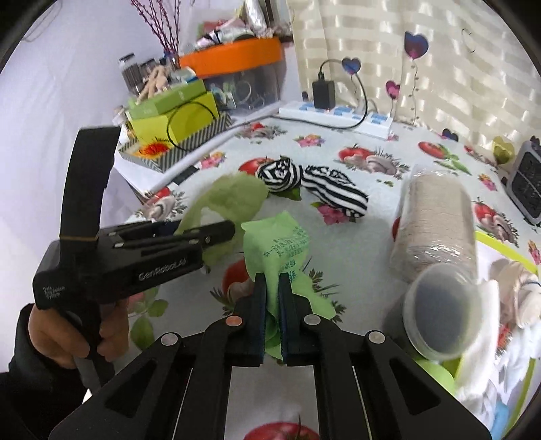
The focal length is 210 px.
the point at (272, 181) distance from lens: 0.267 m.
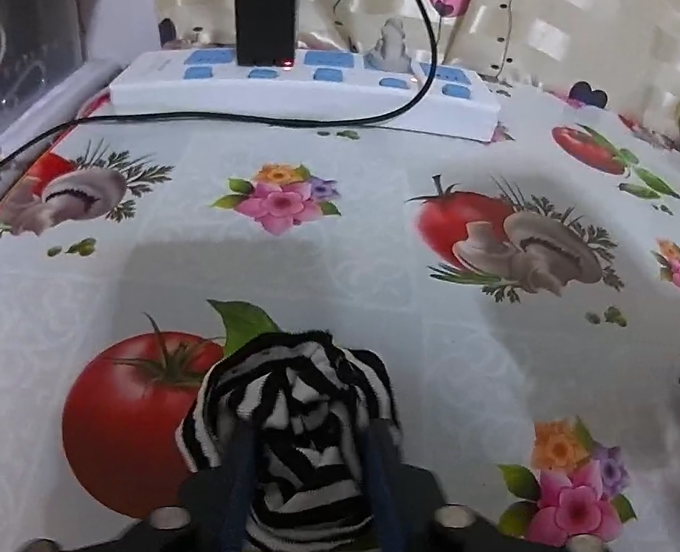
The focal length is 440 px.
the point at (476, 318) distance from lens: 0.170 m.
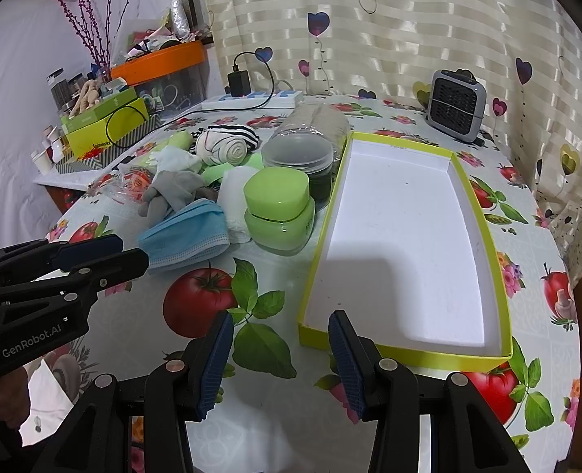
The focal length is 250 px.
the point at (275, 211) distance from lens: 0.182 m.
